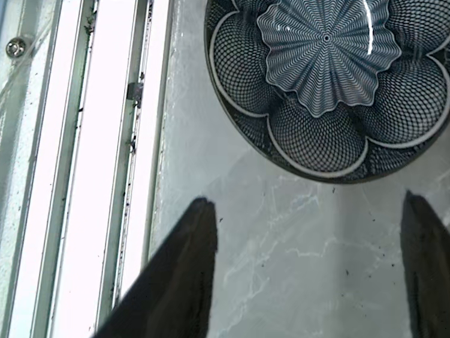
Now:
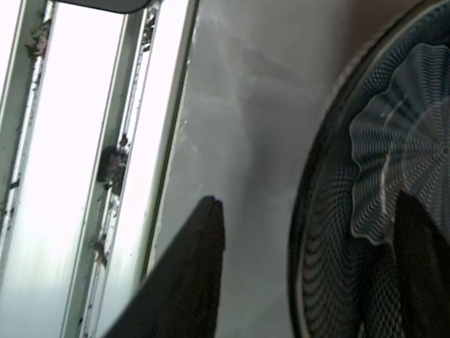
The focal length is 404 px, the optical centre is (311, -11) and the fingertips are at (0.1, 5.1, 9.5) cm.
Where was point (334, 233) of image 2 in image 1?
[258, 81]
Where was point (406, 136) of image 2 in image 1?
[300, 31]
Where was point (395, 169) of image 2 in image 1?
[296, 51]
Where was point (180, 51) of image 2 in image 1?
[168, 13]
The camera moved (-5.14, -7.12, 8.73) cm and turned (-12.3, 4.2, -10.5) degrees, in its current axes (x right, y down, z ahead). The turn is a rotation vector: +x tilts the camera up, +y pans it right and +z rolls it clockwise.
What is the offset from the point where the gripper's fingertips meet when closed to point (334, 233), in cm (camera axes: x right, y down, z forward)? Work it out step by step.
Match in image 1: (258, 81)
Lens distortion: small
Corrected for the turn = (258, 81) rotated by (12.3, -4.2, 10.5) degrees = (221, -20)
Disparity in y = -20 - 233 = -253 px
Pixels from centre = -20 - (-11) = -9 px
Depth = (focal length · move down - pixels from centre · move ahead) / disparity = (404 · (-7.12) - (-9) · 8.73) / (-253) = (-2876.48 - (-78.57)) / (-253) = -2797.91 / (-253) = 11.1 cm
Right of the camera ≈ 0.7 cm
Down from the camera ≈ 6.3 cm
Offset = (right, down, depth) - fingertips = (0.7, 6.3, 11.1) - (0.1, 5.1, 9.5) = (0.6, 1.2, 1.6) cm
Would the fingertips close on that exact spot? maybe
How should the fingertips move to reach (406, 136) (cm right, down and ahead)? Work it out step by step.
Match in image 1: (300, 31)
Lens distortion: small
Corrected for the turn = (300, 31) rotated by (12.3, -4.2, 10.5) degrees = (271, -61)
Disparity in y = -61 - 136 = -197 px
Pixels from centre = -61 - (-11) = -50 px
Depth = (focal length · move down - pixels from centre · move ahead) / disparity = (404 · (-7.12) - (-50) · 8.73) / (-197) = (-2876.48 - (-436.5)) / (-197) = -2439.98 / (-197) = 12.4 cm
Right of the camera ≈ 2.9 cm
Down from the camera ≈ 4.2 cm
Offset = (right, down, depth) - fingertips = (2.9, 4.2, 12.4) - (0.1, 5.1, 9.5) = (2.8, -0.9, 2.9) cm
Would the fingertips close on that exact spot? no
